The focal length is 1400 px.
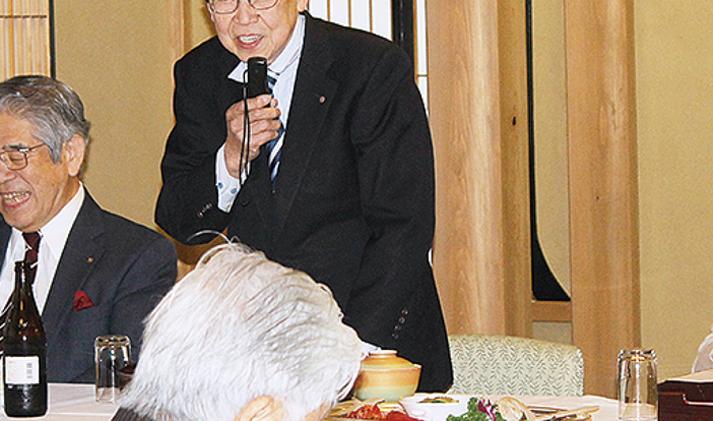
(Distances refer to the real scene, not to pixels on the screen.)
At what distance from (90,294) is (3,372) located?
57 cm

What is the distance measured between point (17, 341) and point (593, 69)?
3233 millimetres

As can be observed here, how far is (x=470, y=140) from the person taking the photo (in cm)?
403

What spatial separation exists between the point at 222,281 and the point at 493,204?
2.72 m

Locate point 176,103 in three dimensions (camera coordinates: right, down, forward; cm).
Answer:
(-39, -23, 308)

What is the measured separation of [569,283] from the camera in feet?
18.8

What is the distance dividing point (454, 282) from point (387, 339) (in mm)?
1307

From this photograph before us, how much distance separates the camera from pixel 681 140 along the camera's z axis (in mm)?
5423

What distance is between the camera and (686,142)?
17.8 ft

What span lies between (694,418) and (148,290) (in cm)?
135

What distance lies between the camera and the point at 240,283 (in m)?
1.38

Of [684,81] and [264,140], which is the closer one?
[264,140]

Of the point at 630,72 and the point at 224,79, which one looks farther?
the point at 630,72

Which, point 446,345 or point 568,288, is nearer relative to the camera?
point 446,345

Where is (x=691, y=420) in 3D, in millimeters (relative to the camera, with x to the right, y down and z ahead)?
(505, 316, 2108)

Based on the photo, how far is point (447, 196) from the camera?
4.08 meters

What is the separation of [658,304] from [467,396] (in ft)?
11.1

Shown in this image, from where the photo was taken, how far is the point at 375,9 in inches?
241

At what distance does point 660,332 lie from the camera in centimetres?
551

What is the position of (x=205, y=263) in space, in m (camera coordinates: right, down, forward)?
(-0.15, 0.05, 1.42)

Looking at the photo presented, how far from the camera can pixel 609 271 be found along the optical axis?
17.1ft
